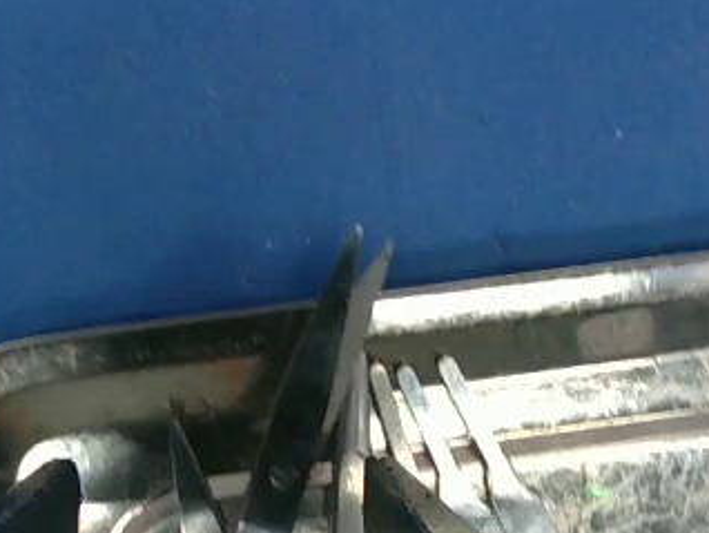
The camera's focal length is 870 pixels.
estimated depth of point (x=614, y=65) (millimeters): 165
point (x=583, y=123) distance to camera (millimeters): 166
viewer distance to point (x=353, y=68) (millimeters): 157
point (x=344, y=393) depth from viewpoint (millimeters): 166
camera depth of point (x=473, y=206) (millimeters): 165
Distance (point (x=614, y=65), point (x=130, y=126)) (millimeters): 88
